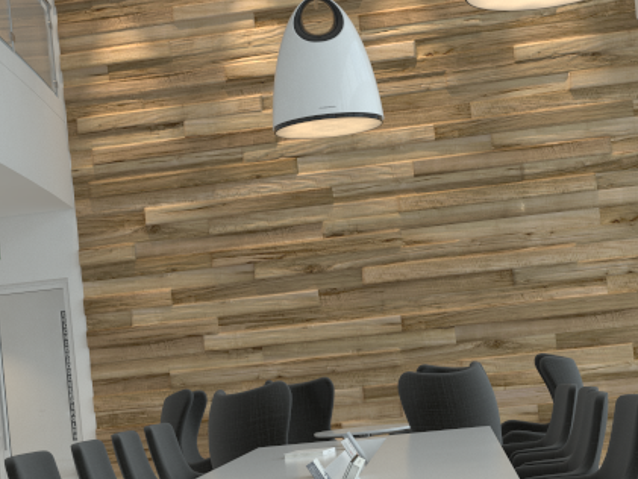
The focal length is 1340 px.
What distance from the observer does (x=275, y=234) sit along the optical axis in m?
13.6

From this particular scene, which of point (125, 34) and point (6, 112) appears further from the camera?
point (125, 34)

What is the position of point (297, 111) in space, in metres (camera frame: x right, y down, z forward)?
(-0.16, -0.97, 10.33)

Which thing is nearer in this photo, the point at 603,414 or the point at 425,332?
the point at 603,414

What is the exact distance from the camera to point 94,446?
6698 millimetres

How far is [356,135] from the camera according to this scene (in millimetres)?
13550

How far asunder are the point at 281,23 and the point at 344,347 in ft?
11.0

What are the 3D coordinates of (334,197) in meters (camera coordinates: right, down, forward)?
(0.15, -0.41, 13.55)

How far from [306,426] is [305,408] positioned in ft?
0.53

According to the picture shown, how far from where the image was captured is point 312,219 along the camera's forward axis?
13.6 metres

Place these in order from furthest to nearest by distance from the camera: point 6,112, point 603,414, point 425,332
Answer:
point 425,332, point 6,112, point 603,414

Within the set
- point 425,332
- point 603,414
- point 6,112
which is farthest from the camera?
point 425,332

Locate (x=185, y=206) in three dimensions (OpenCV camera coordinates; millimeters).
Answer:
(-1355, -325, 13710)

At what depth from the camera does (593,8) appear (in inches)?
526

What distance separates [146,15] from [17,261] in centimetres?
285

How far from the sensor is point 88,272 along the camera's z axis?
45.4 feet

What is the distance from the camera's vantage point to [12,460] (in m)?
5.66

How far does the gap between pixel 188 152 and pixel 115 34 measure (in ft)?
4.78

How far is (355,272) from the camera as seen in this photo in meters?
13.5

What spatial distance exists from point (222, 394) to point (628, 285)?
5.29 meters

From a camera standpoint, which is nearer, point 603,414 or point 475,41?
point 603,414

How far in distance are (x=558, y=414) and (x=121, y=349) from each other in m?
6.57

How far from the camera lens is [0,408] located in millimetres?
13893
